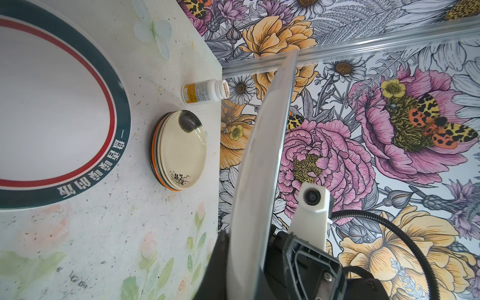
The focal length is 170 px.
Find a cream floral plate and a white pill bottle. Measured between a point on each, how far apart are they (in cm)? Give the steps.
Cream floral plate: at (182, 150), depth ≈ 35.8 cm
White pill bottle: at (205, 92), depth ≈ 38.2 cm
Difference in the image plane ≈ 13.2 cm
Depth difference = 38.2 − 35.8 = 2.4 cm
Total distance = √(difference in the image plane² + depth difference²) = √(13.2² + 2.4²) = 13.4 cm
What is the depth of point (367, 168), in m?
0.526
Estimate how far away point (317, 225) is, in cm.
20.6
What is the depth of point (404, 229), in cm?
48.7
